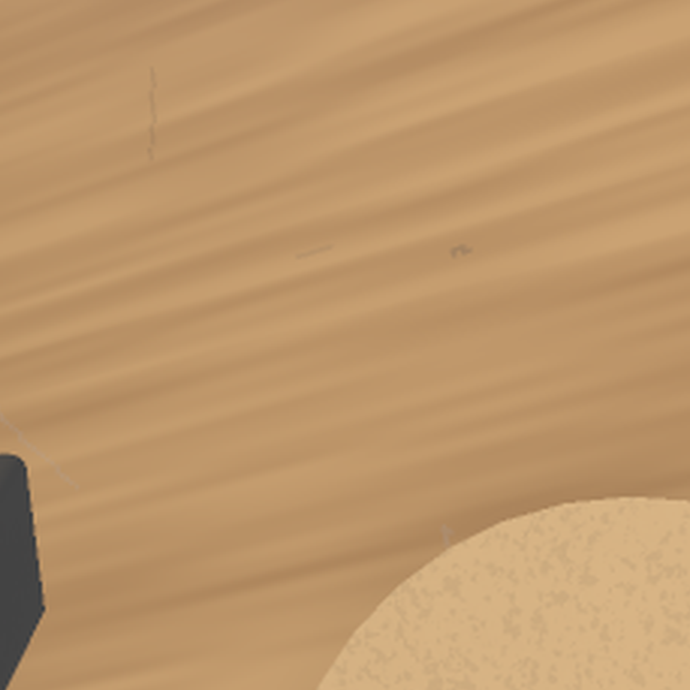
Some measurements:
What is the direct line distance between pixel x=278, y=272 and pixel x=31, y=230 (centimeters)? 4.3 cm
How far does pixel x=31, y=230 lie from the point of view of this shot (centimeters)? 20.6 cm
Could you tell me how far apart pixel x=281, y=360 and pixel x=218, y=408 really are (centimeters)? 1.1 cm
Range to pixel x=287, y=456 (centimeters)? 18.1 cm
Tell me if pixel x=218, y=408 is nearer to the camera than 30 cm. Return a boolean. true
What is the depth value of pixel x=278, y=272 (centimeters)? 18.7 cm
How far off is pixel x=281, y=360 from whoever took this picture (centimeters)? 18.4 cm
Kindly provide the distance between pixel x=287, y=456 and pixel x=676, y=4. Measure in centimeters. 7.9 cm
